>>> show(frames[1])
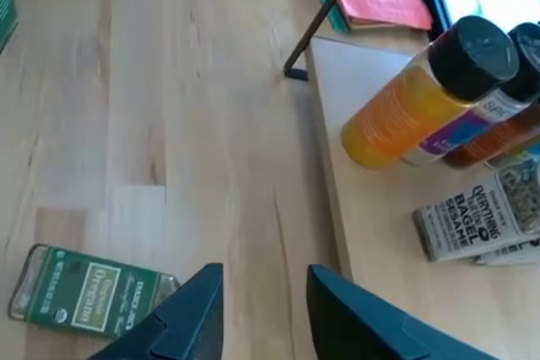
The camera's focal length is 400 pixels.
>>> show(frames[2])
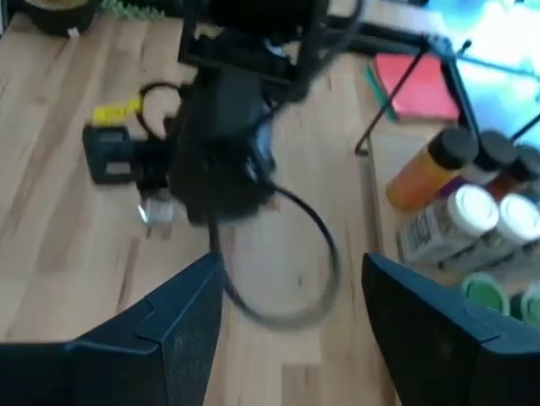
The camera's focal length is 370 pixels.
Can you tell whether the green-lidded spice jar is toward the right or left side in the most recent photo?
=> right
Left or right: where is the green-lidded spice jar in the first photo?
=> left
